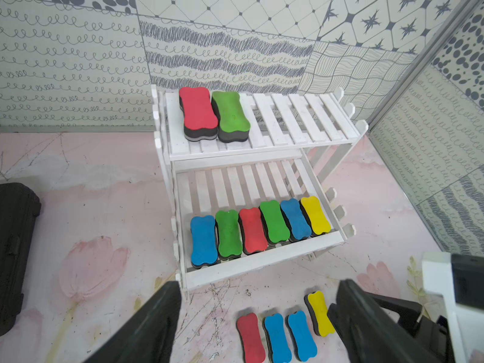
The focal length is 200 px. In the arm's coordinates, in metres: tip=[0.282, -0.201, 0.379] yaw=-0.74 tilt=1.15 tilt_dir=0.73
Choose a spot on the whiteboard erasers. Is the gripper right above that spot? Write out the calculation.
Whiteboard erasers: pixel (274, 221)
Going straight down, the gripper lands at: (219, 334)
Offset right in the picture ≈ 0.069 m
Offset up in the picture ≈ 0.141 m
Picture right, in the arm's axes = (cos(yaw), sin(yaw)) = (cos(-0.74), sin(-0.74)) = (0.738, -0.674)
Picture up, in the arm's axes = (-sin(yaw), cos(yaw)) = (0.674, 0.738)
Move = offset right · picture right + offset up · picture up = 0.069 · (0.738, -0.674) + 0.141 · (0.674, 0.738) = (0.146, 0.058) m
Target = tip + move = (0.282, -0.201) + (0.146, 0.058) = (0.428, -0.143) m
Distance to move = √(0.146² + 0.058²) = 0.157 m
Lined up (within 0.02 m)? 0.157 ≥ 0.02, so no
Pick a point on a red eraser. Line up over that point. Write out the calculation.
Red eraser: pixel (197, 109)
Going straight down, the gripper lands at: (219, 334)
Offset right in the picture ≈ -0.064 m
Offset up in the picture ≈ 0.190 m
Picture right, in the arm's axes = (cos(yaw), sin(yaw)) = (cos(-0.74), sin(-0.74)) = (0.738, -0.674)
Picture up, in the arm's axes = (-sin(yaw), cos(yaw)) = (0.674, 0.738)
Move = offset right · picture right + offset up · picture up = -0.064 · (0.738, -0.674) + 0.190 · (0.674, 0.738) = (0.081, 0.183) m
Target = tip + move = (0.282, -0.201) + (0.081, 0.183) = (0.363, -0.018) m
Distance to move = √(0.081² + 0.183²) = 0.200 m
Already lined up (within 0.02 m)? 0.200 ≥ 0.02, so no
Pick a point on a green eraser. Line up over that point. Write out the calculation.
Green eraser: pixel (231, 114)
Going straight down, the gripper lands at: (219, 334)
Offset right in the picture ≈ -0.023 m (as if seen from straight overhead; perspective puts the point's pixel right of the landing spot)
Offset up in the picture ≈ 0.191 m
Picture right, in the arm's axes = (cos(yaw), sin(yaw)) = (cos(-0.74), sin(-0.74)) = (0.738, -0.674)
Picture up, in the arm's axes = (-sin(yaw), cos(yaw)) = (0.674, 0.738)
Move = offset right · picture right + offset up · picture up = -0.023 · (0.738, -0.674) + 0.191 · (0.674, 0.738) = (0.112, 0.156) m
Target = tip + move = (0.282, -0.201) + (0.112, 0.156) = (0.394, -0.045) m
Distance to move = √(0.112² + 0.156²) = 0.192 m
Already lined up (within 0.02 m)? 0.192 ≥ 0.02, so no
